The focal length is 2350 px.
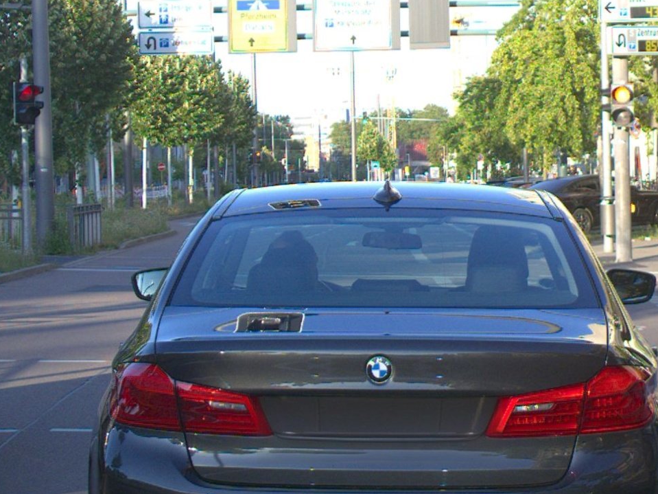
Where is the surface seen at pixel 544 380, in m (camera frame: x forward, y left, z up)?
(6.50, -0.59, -0.37)

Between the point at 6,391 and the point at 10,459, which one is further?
the point at 6,391

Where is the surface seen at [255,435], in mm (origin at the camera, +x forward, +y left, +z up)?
(6590, 206, -523)

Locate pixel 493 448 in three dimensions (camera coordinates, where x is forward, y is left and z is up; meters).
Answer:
(6.52, -0.45, -0.55)

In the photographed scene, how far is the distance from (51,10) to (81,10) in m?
1.14

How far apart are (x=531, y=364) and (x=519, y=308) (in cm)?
49

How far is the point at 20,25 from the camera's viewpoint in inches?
2012

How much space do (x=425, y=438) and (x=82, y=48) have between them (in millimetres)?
46092

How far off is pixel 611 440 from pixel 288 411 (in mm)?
899

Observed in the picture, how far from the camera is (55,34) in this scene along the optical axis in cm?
4445

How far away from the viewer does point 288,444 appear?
6.54m

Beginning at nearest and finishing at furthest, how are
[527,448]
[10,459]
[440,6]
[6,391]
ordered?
[527,448], [10,459], [6,391], [440,6]

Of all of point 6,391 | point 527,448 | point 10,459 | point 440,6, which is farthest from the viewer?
point 440,6

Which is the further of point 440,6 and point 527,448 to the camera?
point 440,6

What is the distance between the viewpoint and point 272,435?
21.6 ft

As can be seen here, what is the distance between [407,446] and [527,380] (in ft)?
1.27

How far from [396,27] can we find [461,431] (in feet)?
224

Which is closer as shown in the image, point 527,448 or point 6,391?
point 527,448

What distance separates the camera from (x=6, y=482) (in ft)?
37.2

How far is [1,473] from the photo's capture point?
1171cm

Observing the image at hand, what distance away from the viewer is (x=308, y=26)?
244 feet

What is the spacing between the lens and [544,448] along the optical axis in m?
6.51

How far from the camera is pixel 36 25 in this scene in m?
50.9
